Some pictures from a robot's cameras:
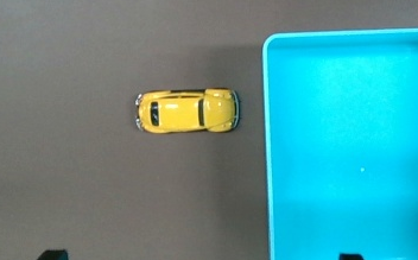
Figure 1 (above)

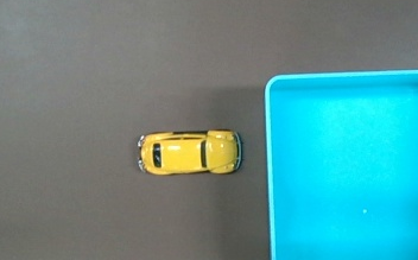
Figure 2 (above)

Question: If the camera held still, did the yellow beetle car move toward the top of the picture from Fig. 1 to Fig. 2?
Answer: no

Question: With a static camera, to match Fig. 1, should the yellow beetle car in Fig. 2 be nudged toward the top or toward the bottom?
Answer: toward the top

